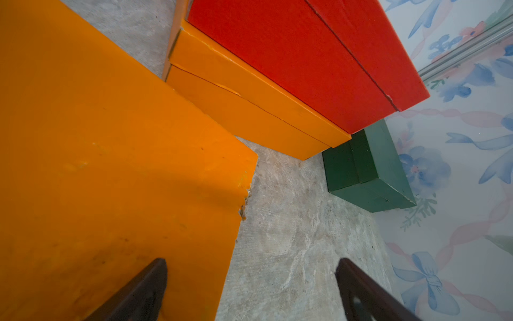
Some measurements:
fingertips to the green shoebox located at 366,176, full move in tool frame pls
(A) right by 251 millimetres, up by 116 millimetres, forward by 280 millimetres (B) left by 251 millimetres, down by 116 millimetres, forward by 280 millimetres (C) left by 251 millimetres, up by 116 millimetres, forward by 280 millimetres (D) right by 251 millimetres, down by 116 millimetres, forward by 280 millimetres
D
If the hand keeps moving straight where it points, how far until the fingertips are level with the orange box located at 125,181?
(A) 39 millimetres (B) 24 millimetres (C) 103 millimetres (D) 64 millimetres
B
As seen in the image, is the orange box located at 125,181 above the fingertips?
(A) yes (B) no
A
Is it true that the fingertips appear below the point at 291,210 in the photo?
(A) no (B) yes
B
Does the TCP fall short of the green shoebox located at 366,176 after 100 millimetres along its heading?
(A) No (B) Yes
B
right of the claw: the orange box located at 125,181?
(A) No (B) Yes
A
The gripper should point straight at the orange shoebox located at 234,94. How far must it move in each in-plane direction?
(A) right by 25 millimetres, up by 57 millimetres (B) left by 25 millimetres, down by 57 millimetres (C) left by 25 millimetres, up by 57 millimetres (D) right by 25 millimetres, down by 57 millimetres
C
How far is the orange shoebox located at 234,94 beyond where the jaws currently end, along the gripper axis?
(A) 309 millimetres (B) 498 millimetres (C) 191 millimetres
C
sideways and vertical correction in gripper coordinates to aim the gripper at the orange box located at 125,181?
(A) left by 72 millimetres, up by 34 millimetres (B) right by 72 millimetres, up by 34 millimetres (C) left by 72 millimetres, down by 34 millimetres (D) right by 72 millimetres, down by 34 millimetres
A
